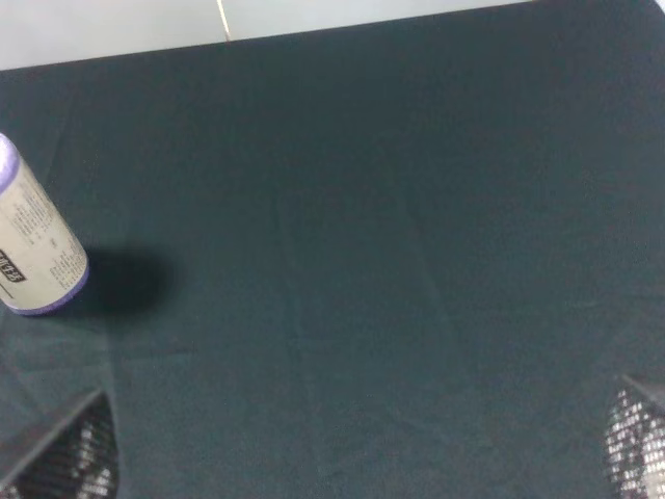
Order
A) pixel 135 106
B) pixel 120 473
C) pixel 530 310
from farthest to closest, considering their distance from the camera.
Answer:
pixel 135 106
pixel 530 310
pixel 120 473

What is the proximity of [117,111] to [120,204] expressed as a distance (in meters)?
0.128

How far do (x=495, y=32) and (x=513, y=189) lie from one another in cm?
22.5

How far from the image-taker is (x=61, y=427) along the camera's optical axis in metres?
0.114

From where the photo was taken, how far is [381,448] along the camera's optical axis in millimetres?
368

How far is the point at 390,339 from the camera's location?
0.414m

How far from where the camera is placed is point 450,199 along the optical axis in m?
0.493

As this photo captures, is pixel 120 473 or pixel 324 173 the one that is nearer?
pixel 120 473

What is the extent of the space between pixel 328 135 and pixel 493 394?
0.894 feet

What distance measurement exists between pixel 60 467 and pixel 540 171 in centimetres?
46.3

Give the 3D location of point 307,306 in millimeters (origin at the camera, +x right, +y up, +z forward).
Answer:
(-16, -37, 435)

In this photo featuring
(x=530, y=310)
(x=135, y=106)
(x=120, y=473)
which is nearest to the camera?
(x=120, y=473)

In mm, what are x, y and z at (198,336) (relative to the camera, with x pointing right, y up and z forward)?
(-89, -56, 425)

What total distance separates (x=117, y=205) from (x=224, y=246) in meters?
0.105

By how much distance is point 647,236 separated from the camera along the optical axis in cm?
45.4

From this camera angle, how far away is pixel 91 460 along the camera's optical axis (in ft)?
0.388

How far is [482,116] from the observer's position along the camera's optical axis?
554 mm

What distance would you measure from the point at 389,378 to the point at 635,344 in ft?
0.515

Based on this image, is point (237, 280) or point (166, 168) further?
point (166, 168)

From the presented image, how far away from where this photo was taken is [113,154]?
55.5 cm

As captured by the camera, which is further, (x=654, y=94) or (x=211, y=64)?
(x=211, y=64)

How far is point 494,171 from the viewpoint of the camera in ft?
1.669

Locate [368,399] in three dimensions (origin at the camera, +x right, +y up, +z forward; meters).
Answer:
(0.024, -0.090, 0.388)
